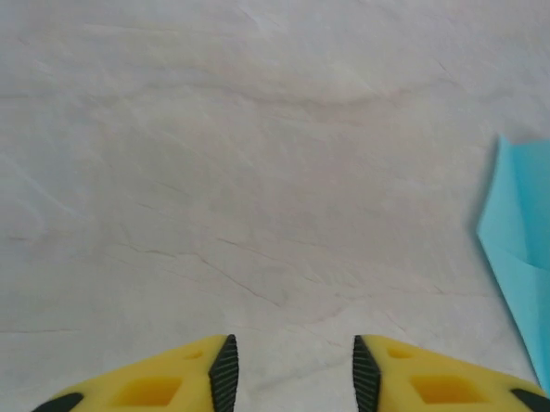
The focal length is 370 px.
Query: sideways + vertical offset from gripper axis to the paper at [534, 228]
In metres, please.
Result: 0.189 right, 0.059 down
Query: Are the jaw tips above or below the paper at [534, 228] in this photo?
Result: below
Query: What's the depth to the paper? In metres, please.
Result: 0.281
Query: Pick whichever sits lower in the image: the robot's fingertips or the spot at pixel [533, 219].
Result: the robot's fingertips
